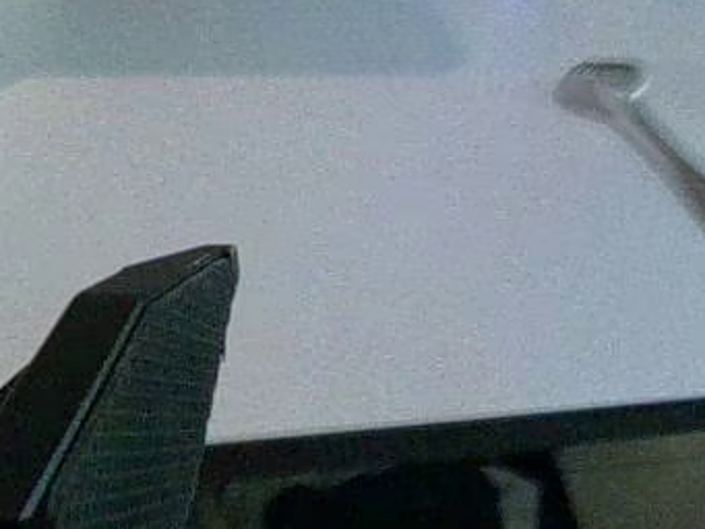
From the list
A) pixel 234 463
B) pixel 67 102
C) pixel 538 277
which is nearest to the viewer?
pixel 234 463

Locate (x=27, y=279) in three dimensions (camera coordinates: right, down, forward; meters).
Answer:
(-0.115, 0.005, 0.319)

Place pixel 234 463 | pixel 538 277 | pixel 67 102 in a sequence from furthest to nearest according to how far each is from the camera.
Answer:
pixel 67 102, pixel 538 277, pixel 234 463

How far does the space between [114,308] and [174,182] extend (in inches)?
11.99

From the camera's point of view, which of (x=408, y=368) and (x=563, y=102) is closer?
(x=408, y=368)

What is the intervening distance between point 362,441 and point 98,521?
0.193 metres

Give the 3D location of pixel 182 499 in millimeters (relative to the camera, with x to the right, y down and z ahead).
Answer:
(-17, 23, 89)

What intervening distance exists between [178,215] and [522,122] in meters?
0.183

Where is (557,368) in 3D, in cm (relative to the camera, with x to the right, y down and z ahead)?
(6.8, 3.5, 28.1)

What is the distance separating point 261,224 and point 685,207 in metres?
0.184

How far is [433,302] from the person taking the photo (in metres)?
0.309

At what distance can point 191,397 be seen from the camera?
0.302 feet

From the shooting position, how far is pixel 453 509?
0.811m

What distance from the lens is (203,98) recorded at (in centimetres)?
45.5

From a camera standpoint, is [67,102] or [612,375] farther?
[67,102]

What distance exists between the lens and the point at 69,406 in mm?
71

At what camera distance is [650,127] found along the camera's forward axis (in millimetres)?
428

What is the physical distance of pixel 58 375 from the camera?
74mm

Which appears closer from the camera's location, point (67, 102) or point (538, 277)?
point (538, 277)

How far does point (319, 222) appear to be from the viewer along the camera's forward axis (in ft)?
1.160

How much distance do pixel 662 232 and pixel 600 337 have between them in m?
0.079

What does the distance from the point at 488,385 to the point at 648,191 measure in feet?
0.501

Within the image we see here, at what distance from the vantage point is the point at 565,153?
1.332 ft
